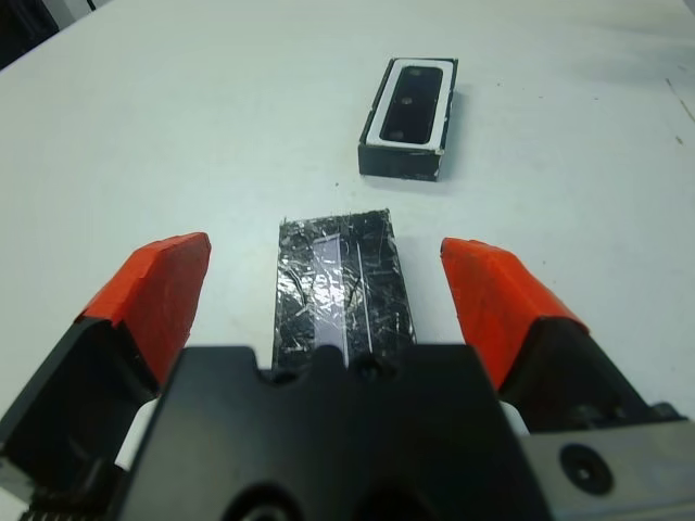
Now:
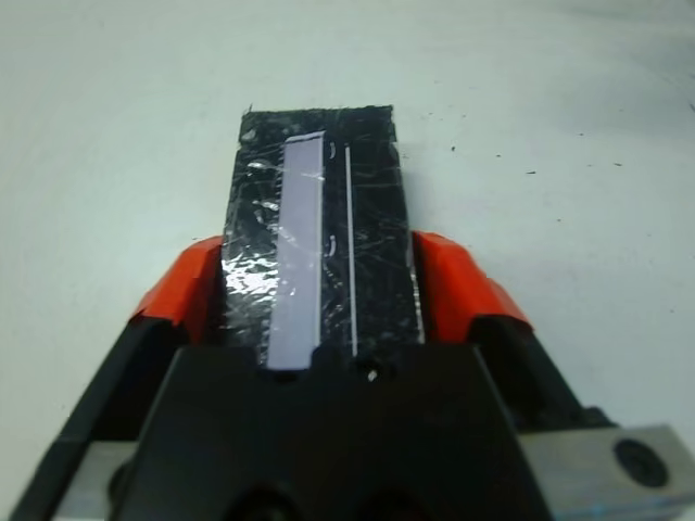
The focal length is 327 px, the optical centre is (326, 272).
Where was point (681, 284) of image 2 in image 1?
[619, 140]
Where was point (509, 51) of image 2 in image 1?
[566, 43]
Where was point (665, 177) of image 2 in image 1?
[636, 103]
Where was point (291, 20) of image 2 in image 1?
[437, 20]
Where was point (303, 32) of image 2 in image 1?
[442, 26]
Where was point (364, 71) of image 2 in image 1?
[472, 44]
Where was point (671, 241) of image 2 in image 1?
[623, 125]
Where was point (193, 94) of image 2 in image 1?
[376, 47]
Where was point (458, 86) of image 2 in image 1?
[526, 55]
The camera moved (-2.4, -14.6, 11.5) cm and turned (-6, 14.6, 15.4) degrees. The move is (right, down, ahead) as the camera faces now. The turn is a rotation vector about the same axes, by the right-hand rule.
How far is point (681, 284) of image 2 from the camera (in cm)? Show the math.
Match in image 1: (619, 140)
Lens distortion: too large to triangulate
Depth: about 10.8 cm
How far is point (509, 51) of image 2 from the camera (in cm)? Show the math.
Match in image 1: (566, 43)
Lens distortion: small
Corrected for the turn = (566, 43) rotated by (6, -14.6, -15.4) degrees = (404, -24)
Shift in x = 404 - 509 = -105 px
Pixels from centre = 404 - 326 = 78 px
Depth = (focal length * move right - pixels from centre * move ahead) / shift = (327 * (-2.4) - 78 * 11.5) / (-105) = (-784.8 - 897) / (-105) = -1681.8 / (-105) = 16.0 cm
